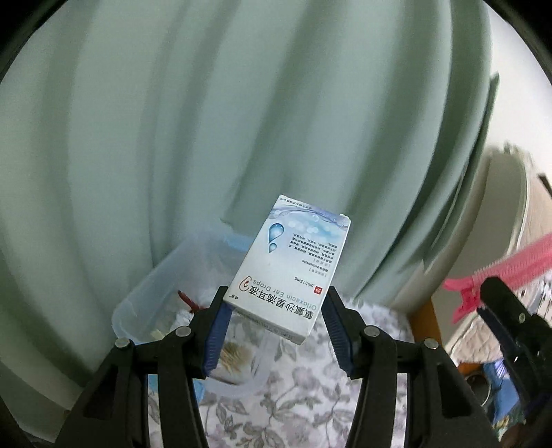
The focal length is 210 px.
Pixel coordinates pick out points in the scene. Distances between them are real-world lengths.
The distance separating the spot at (267,320) and the spot at (169,95) is roughly 0.40 meters.
The camera is separated from the spot at (93,251) by 0.28 meters.
The direct distance between the spot at (343,139) and the spot at (367,178) works out to 0.10 meters.
distance from the spot at (93,251) to the spot at (257,377) is roughly 0.35 meters
The camera's distance to the spot at (367,178) comes out to 0.42 meters.
Of the spot at (163,188) and the spot at (169,95), the camera is closer to the spot at (169,95).
